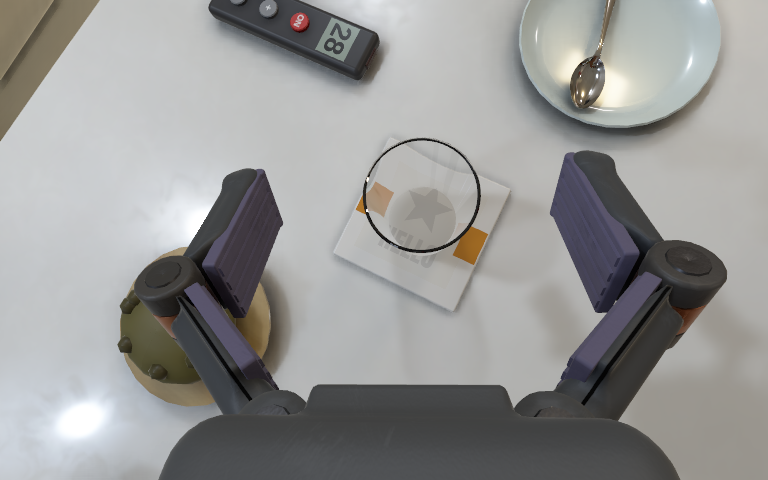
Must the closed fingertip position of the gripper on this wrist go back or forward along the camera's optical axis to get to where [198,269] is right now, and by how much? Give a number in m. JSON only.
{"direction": "back", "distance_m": 0.033}

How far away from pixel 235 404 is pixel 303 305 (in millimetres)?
282

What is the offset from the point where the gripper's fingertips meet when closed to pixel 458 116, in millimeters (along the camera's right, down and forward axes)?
(59, -96, 224)

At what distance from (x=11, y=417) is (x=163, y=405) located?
156 mm

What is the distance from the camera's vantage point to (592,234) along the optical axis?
106 mm

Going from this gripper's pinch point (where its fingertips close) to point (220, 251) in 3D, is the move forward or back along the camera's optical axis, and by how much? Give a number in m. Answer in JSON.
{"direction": "back", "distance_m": 0.032}

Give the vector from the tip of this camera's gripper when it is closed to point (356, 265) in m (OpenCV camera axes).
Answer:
(-0.034, 0.041, 0.220)

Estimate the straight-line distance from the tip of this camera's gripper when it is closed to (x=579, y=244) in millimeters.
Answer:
55

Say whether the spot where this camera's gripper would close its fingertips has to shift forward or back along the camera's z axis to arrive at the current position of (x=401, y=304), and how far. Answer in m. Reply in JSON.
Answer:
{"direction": "forward", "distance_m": 0.213}

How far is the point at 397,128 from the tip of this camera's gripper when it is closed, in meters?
0.245

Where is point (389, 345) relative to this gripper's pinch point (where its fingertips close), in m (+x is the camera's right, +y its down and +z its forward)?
(-0.004, 0.111, 0.210)

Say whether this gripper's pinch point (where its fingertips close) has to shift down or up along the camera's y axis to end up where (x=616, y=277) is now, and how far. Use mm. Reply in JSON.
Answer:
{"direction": "down", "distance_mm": 27}

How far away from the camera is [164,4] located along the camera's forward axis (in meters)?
0.403

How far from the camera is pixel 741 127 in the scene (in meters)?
0.333

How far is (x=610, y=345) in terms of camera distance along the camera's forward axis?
74mm

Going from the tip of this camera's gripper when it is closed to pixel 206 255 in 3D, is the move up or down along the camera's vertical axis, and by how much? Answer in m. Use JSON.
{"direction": "down", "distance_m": 0.022}

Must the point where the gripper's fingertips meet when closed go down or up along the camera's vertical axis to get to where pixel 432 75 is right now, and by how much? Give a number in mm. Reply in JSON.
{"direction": "up", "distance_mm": 136}

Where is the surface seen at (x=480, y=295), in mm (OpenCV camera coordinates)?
(84, 48, 341)

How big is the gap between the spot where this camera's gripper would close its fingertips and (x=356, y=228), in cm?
22.1

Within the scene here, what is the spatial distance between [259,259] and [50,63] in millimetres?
859
